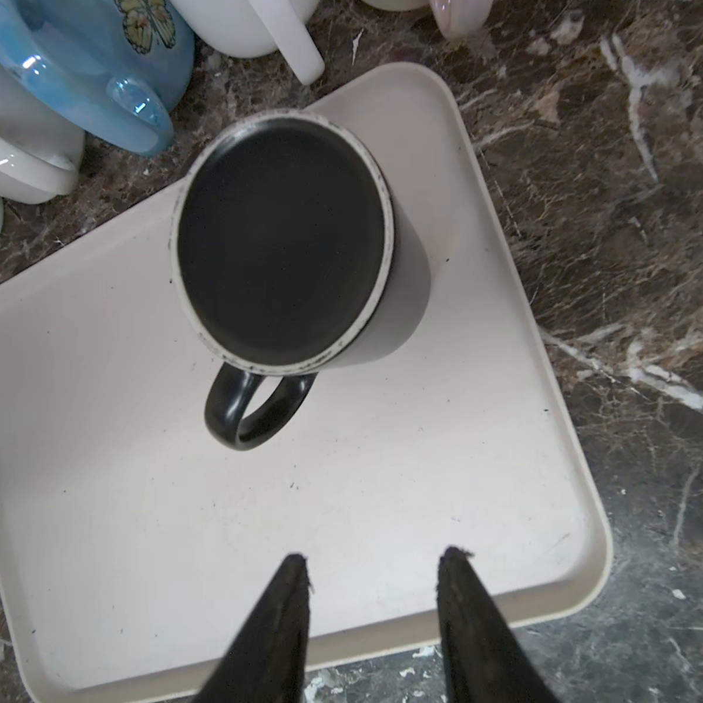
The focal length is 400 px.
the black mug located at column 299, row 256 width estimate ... 8 cm
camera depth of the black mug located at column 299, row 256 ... 12 cm
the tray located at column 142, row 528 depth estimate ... 25 cm
